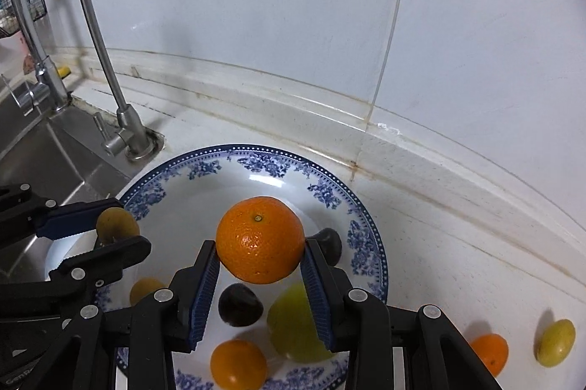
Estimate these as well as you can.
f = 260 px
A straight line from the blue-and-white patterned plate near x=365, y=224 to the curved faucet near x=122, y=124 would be 9.7 inches long.
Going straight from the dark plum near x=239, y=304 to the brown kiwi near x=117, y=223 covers 3.3 inches.
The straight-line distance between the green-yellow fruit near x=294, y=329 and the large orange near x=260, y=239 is 2.2 inches.
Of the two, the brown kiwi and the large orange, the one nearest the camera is the large orange.
